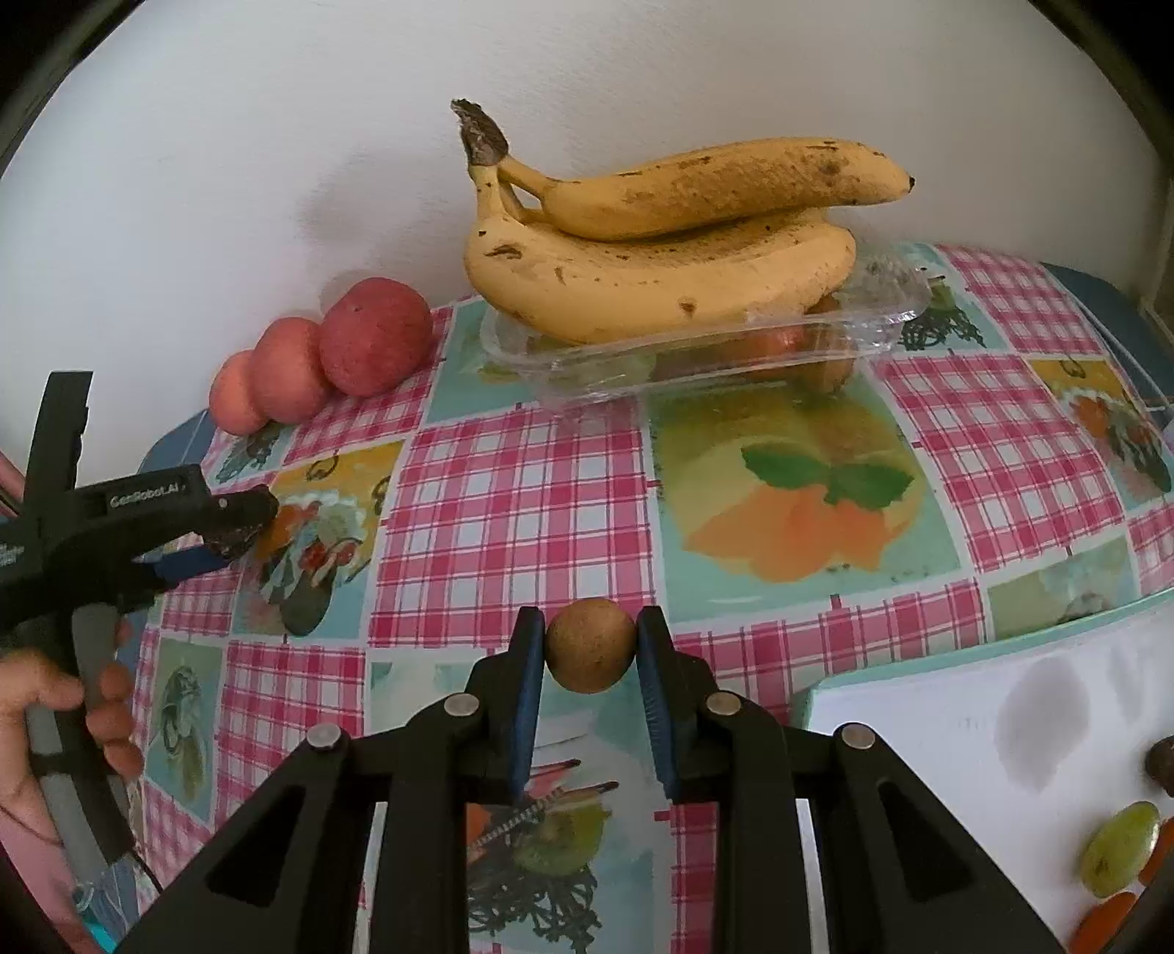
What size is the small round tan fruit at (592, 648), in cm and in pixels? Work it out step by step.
Real size ~ 2.4 cm
Endpoints: (558, 613), (620, 676)
Size in the image = sqrt((620 - 558)**2 + (676 - 613)**2) = 88 px
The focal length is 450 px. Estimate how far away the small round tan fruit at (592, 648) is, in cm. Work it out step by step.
Depth = focal length * real size / size in the image = 450 * 2.4 / 88 = 12.3 cm
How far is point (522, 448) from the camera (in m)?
0.21
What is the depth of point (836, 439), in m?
0.17
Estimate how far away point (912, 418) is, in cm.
16.1
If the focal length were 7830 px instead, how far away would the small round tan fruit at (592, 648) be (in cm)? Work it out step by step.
Depth = focal length * real size / size in the image = 7830 * 2.4 / 88 = 213.5 cm
